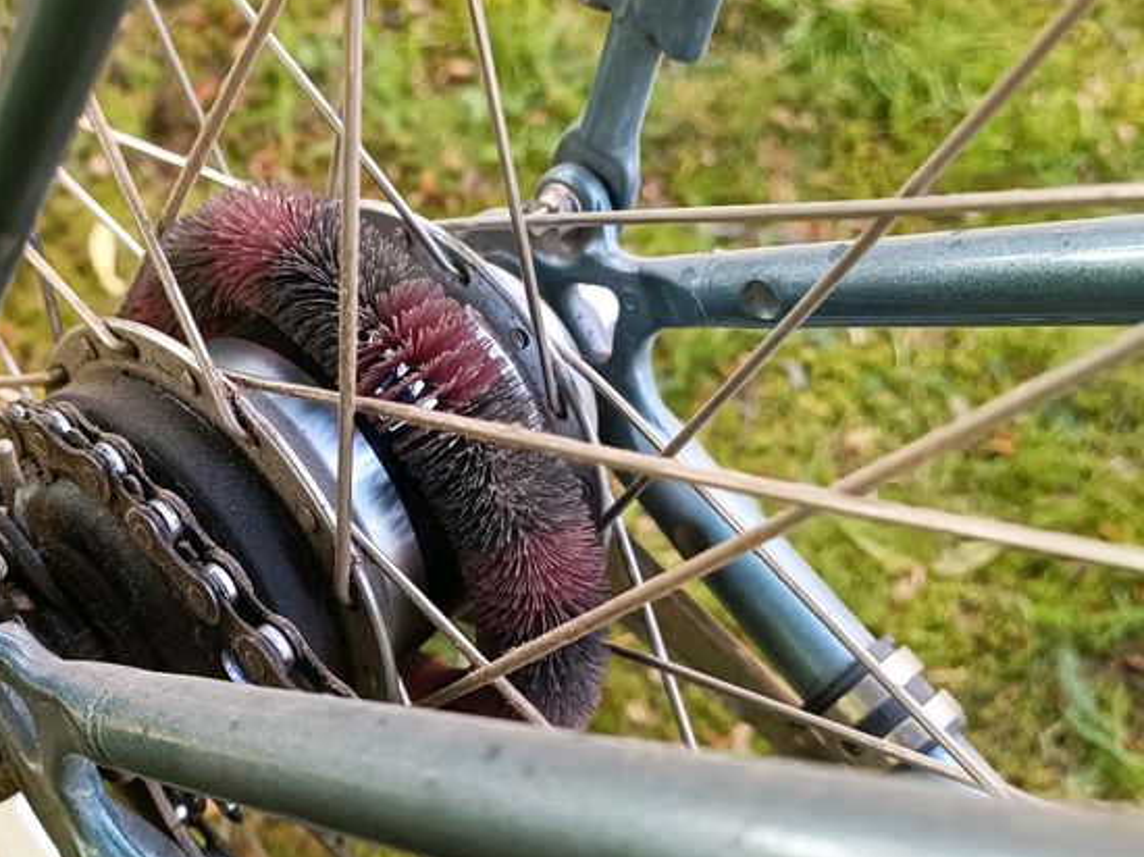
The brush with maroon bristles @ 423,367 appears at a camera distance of 404mm.
